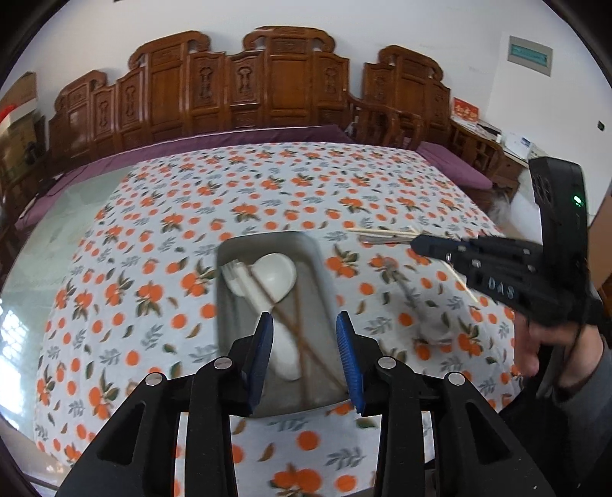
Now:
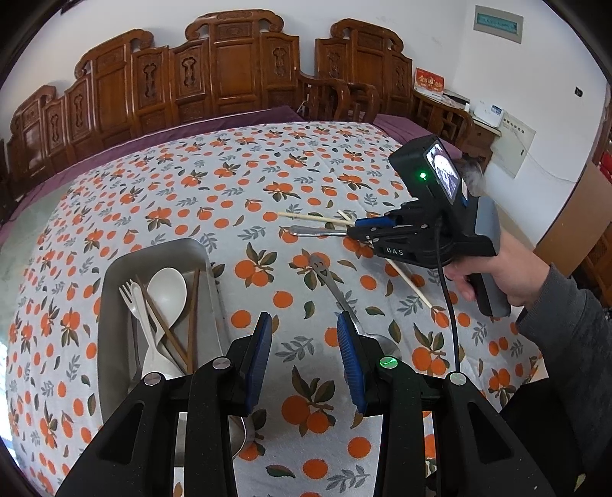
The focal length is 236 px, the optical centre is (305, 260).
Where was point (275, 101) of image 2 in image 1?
[325, 119]
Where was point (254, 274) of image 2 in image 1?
[342, 268]
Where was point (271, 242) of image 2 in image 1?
[352, 245]
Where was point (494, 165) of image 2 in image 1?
[520, 195]
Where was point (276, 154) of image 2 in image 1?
[343, 172]
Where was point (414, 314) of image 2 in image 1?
[458, 309]
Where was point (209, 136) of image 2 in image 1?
[276, 146]
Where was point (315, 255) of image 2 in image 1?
[387, 259]
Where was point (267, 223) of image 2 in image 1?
[346, 230]
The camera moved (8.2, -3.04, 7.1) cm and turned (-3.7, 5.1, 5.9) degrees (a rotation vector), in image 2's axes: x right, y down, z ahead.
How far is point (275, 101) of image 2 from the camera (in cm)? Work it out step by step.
In image 1: (325, 119)
Lens distortion: too large to triangulate
Estimated depth ≈ 106.5 cm
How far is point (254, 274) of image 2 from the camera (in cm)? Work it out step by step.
In image 1: (342, 268)
Lens distortion: small
Corrected for the turn = (342, 268) rotated by (3.7, -5.1, -5.9) degrees = (321, 250)
Parallax in x = 321 − 254 = 67 px
Pixels from centre = 321 − 305 = 16 px
Depth = (focal length × move right − pixels from centre × move ahead) ÷ parallax = (236 × 8.2 − 16 × 7.1) ÷ 67 = (1935.2 − 113.6) ÷ 67 = 1821.6 ÷ 67 = 27.2 cm
